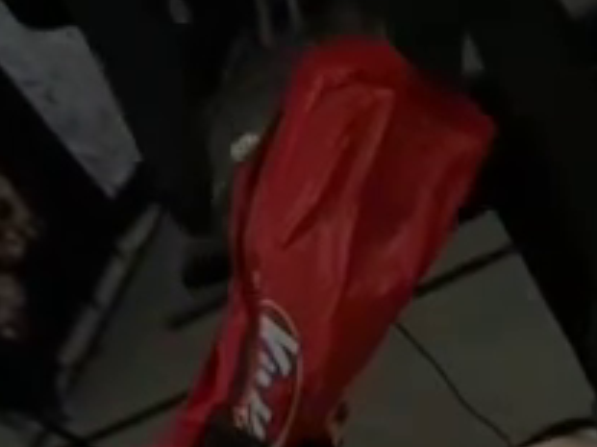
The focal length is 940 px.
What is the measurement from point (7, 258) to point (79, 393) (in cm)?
61.6

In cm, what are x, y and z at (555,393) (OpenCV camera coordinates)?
(56.2, 38.2, 212.3)

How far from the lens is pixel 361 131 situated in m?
0.12

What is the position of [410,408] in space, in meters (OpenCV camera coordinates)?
(0.279, 0.473, 2.393)

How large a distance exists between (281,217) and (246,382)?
0.02m

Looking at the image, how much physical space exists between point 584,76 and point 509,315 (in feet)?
7.00

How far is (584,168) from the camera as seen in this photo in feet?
1.36

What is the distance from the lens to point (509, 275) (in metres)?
2.66

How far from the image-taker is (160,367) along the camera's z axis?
3.31 metres

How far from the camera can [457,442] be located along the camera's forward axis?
2189mm

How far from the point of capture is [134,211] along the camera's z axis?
4.89m

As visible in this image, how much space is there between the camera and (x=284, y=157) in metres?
0.12

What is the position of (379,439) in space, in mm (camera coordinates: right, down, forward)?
(198, 549, 2361)

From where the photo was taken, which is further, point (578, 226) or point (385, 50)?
point (578, 226)

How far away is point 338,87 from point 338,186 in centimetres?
1.3

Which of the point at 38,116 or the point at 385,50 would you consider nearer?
the point at 385,50

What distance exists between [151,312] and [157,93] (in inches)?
147.81

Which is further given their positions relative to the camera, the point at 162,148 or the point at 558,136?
the point at 558,136

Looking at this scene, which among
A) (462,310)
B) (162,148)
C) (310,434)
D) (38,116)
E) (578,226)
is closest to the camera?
(310,434)

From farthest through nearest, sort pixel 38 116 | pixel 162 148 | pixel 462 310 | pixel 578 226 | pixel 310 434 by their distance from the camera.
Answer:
pixel 38 116 > pixel 462 310 > pixel 578 226 > pixel 162 148 > pixel 310 434

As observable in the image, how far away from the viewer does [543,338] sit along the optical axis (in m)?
2.32

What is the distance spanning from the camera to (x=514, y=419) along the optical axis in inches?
83.90

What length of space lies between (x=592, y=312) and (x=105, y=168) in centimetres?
460.5
